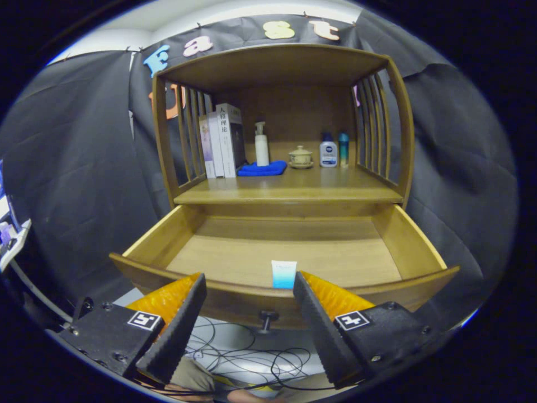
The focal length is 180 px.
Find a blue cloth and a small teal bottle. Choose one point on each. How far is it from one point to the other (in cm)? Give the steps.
Blue cloth: at (274, 168), depth ~ 54.0 cm
Small teal bottle: at (344, 139), depth ~ 53.5 cm
Difference across the image ~ 29.0 cm
Depth difference = 54.0 - 53.5 = 0.5 cm
Distance = sqrt(difference across the image**2 + depth difference**2) = sqrt(29.0**2 + 0.5**2) = 29.0 cm
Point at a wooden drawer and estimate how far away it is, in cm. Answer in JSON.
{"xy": [356, 242], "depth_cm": 34.9}
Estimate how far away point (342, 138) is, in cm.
53.7
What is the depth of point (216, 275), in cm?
31.0
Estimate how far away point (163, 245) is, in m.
0.326
